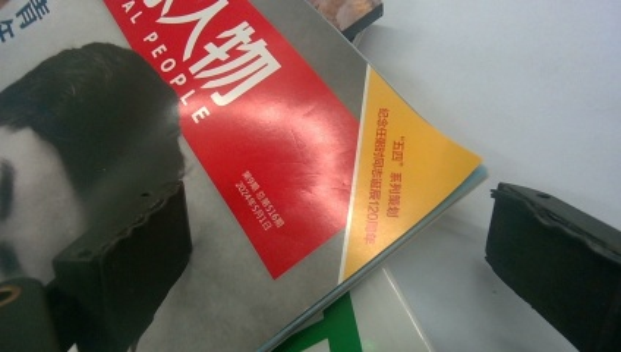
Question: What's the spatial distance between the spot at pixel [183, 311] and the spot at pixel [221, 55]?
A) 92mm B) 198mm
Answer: A) 92mm

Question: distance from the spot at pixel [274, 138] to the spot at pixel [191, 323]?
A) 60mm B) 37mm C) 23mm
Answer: A) 60mm

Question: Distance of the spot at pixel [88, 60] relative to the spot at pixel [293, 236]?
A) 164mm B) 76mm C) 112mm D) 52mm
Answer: C) 112mm

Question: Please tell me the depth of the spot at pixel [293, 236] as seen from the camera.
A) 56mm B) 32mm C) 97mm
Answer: C) 97mm

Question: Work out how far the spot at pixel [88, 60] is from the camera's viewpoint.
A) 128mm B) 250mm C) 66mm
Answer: A) 128mm

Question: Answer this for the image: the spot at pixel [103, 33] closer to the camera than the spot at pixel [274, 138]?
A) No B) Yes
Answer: A) No

